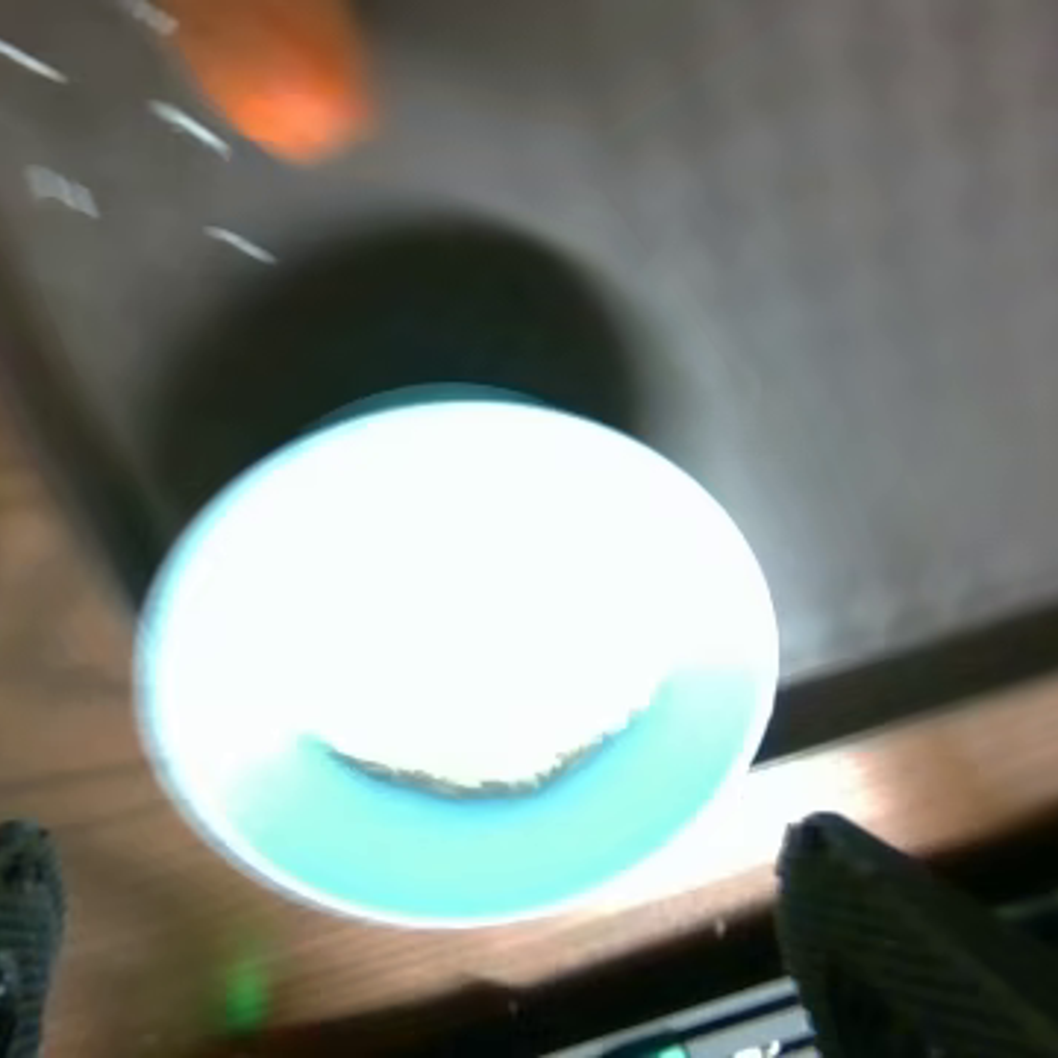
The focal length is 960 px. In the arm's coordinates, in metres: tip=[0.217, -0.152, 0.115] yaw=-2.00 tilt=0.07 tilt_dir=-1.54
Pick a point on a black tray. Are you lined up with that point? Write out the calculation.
Black tray: pixel (889, 245)
Where the gripper would land: (385, 477)
Gap right in the picture ≈ 0.103 m
Gap up in the picture ≈ 0.044 m
Picture right, in the arm's axes = (cos(yaw), sin(yaw)) = (cos(-2.00), sin(-2.00)) = (-0.416, -0.909)
Picture up, in the arm's axes = (-sin(yaw), cos(yaw)) = (0.909, -0.416)
Move = gap right × picture right + gap up × picture up = 0.103 × (-0.416, -0.909) + 0.044 × (0.909, -0.416) = (-0.003, -0.112) m
New position = tip + move = (0.217, -0.152) + (-0.003, -0.112) = (0.214, -0.264) m
Length of the move = √((-0.003)² + (-0.112)²) = 0.112 m
Lined up (within 0.02 m)? 0.112 ≥ 0.02, so no
